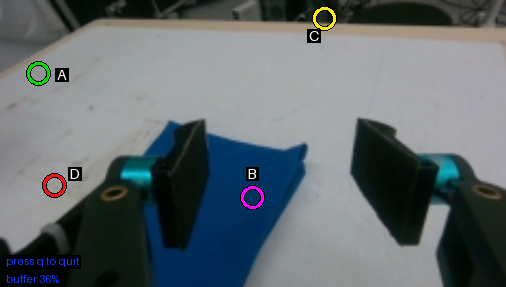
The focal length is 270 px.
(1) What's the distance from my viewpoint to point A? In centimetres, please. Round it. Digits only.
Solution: 52
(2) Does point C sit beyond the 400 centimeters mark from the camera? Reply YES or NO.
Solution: NO
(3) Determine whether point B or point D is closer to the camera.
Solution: point B
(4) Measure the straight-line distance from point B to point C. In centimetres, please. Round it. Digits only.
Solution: 164
